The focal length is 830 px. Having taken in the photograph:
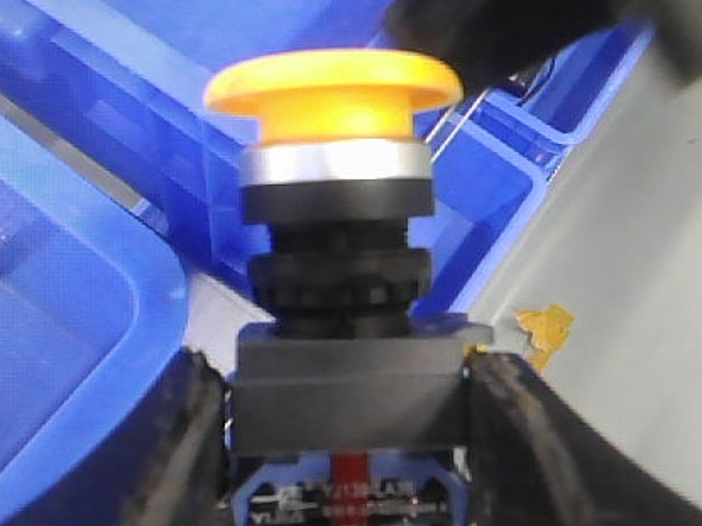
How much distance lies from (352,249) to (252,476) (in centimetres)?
3.4

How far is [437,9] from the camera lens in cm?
18.9

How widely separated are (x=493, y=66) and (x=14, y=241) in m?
0.187

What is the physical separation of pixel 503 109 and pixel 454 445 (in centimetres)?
82.9

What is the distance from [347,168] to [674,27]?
0.093m

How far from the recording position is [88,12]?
263mm

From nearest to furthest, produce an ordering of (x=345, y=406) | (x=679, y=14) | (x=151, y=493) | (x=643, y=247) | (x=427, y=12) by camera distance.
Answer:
(x=151, y=493) < (x=345, y=406) < (x=679, y=14) < (x=427, y=12) < (x=643, y=247)

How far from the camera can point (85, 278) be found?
273mm

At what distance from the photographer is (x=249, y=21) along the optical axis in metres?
0.466

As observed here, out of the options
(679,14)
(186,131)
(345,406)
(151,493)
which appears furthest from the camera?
(186,131)

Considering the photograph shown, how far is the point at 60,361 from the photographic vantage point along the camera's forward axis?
37.8 cm

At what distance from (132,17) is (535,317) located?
2.769 feet

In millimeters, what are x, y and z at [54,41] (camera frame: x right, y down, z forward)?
(-101, -76, 283)

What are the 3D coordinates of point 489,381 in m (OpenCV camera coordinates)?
(0.017, 0.015, 0.104)

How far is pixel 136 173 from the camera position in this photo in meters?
0.359

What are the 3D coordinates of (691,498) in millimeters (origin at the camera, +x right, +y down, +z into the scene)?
(431, 297, 1086)

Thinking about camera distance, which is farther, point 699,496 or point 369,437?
point 699,496

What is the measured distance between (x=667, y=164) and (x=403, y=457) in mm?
1279

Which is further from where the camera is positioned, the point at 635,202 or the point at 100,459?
the point at 635,202

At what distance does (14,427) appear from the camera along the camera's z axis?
0.365 m

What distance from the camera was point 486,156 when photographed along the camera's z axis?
0.893m

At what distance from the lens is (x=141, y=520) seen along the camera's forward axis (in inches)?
2.90

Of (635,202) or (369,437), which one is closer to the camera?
(369,437)
